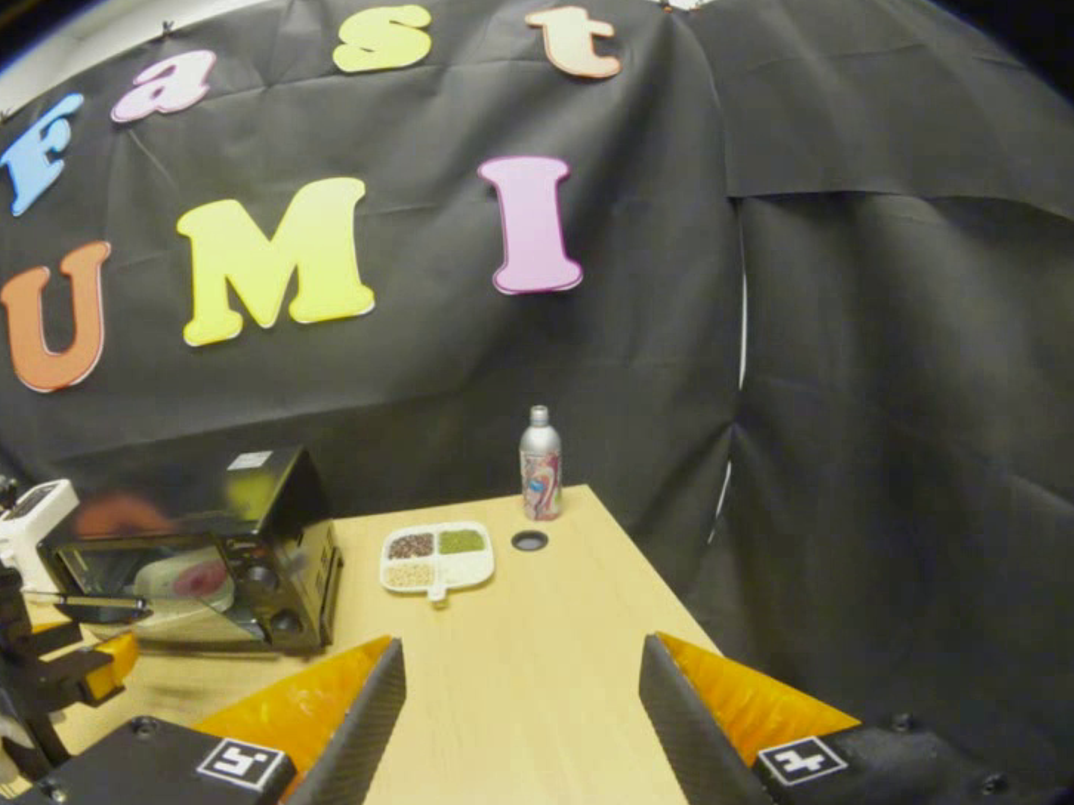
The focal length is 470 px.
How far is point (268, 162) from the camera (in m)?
0.578
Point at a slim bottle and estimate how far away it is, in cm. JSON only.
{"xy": [540, 449], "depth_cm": 66.5}
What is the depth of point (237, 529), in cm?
38.9
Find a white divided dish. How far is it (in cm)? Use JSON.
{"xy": [434, 571], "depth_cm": 60.3}
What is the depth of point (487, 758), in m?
0.338
